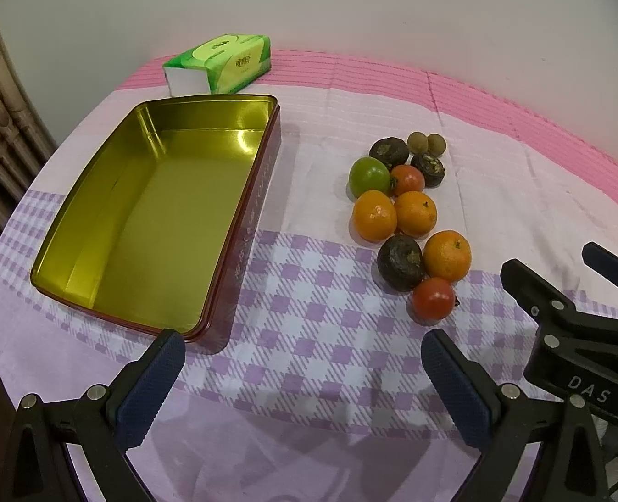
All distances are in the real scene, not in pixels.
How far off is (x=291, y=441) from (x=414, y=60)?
1.828 feet

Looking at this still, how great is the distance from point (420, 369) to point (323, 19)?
0.52m

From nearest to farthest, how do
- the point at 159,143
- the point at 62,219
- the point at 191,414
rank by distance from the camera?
the point at 191,414
the point at 62,219
the point at 159,143

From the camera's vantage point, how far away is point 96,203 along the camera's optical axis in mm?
227

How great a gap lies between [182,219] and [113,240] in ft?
0.25

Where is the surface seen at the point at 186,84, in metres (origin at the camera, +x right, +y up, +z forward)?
(-0.167, 0.227, 0.311)

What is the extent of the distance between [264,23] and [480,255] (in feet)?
1.66

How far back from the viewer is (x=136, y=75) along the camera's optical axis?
0.41m

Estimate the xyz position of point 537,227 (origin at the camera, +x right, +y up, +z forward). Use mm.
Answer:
(261, 26, 244)

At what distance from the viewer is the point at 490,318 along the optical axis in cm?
19.6

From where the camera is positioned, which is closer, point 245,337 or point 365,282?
point 245,337

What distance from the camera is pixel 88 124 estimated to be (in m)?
0.33

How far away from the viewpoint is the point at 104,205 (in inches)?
9.46

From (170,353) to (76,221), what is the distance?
215 millimetres

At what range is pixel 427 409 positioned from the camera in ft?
0.53

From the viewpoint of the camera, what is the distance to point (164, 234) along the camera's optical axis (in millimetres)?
227

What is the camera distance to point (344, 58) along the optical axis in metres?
0.41

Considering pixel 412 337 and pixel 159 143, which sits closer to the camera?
pixel 412 337

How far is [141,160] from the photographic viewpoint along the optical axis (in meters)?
0.27

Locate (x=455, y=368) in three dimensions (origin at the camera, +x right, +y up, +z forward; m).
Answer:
(0.048, -0.038, 0.078)

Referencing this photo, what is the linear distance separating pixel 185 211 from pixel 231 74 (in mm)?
212

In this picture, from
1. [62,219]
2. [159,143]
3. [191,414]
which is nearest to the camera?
[191,414]
